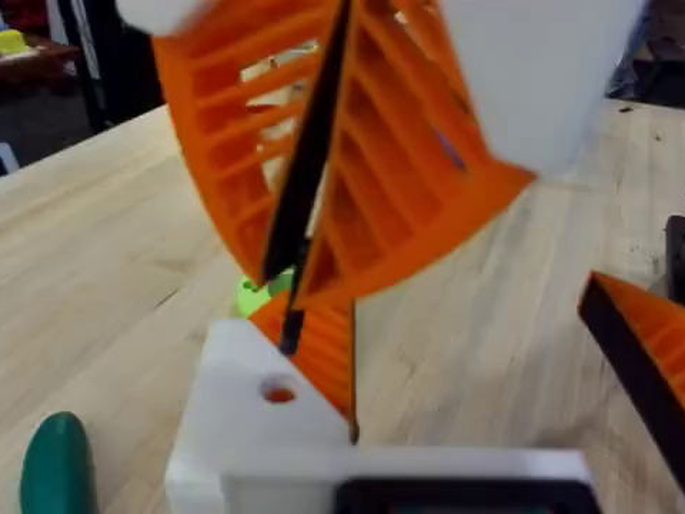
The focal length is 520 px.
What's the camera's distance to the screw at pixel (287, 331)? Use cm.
12.2 centimetres
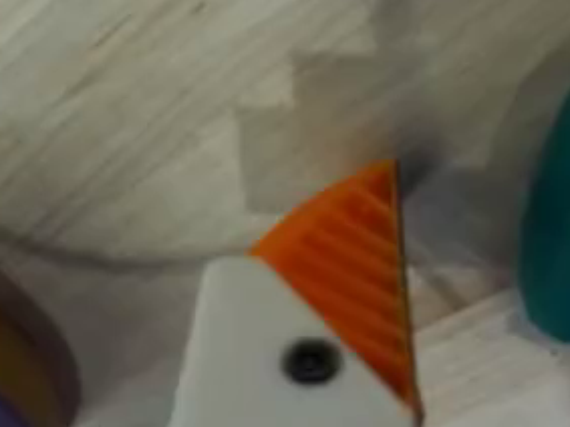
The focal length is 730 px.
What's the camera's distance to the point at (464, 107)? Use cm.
17.8 centimetres
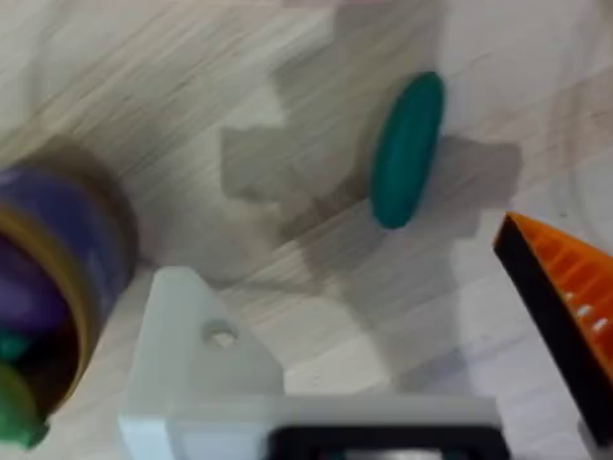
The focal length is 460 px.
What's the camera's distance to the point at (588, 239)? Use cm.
31.3 centimetres
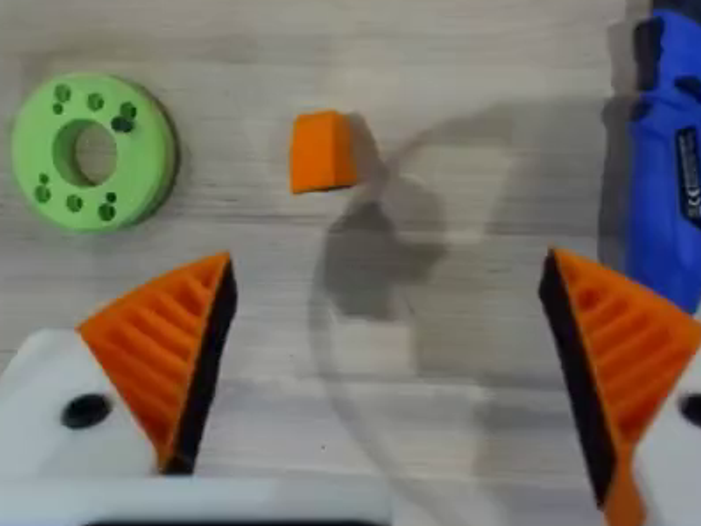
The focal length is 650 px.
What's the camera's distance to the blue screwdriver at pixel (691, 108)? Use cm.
30.2 centimetres
